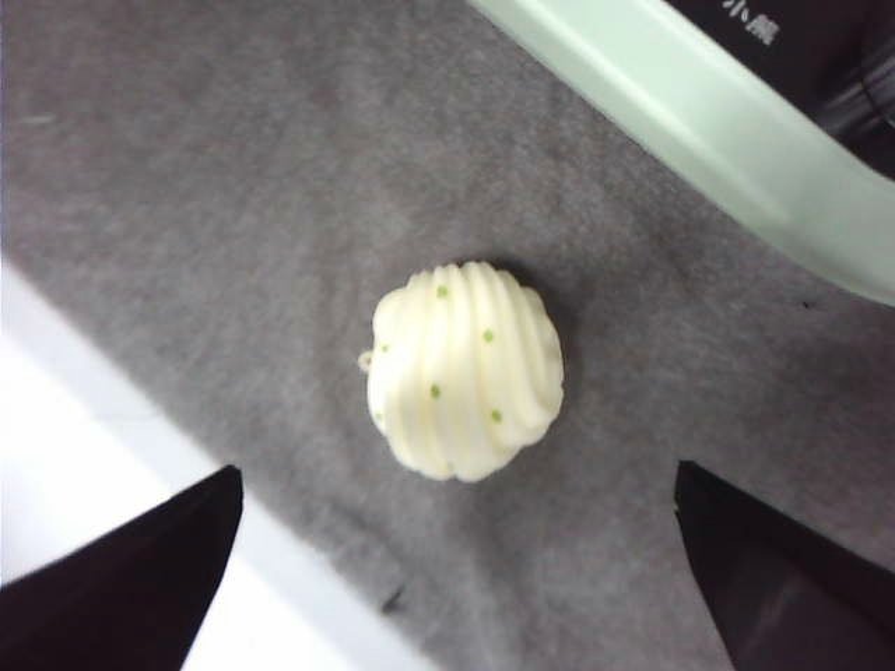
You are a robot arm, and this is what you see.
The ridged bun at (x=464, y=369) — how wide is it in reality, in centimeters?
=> ~5.4 cm
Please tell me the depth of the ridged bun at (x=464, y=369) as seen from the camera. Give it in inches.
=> ~6.2 in
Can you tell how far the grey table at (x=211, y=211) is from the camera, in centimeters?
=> ~19.5 cm
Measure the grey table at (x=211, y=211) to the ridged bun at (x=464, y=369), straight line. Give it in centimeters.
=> ~9.8 cm
